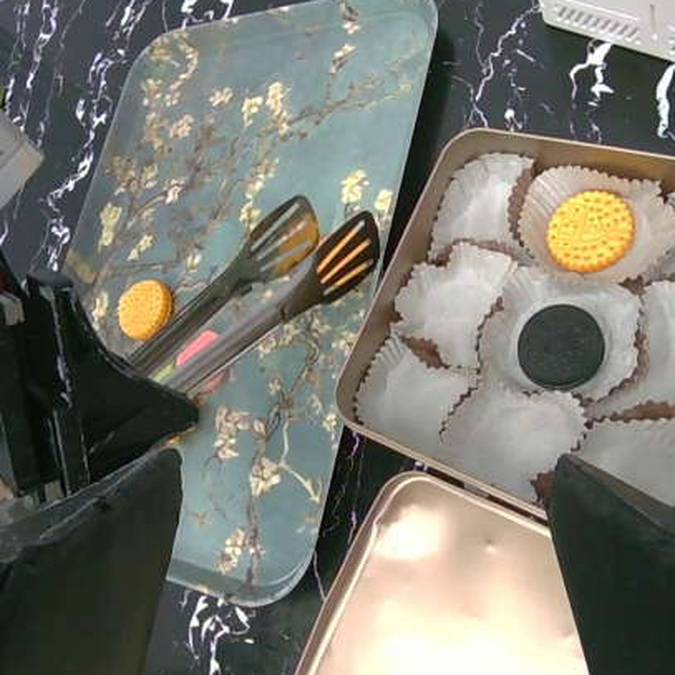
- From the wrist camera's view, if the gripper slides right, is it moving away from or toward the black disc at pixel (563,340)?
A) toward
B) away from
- A) toward
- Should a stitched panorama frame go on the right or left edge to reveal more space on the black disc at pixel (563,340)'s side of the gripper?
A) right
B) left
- A) right
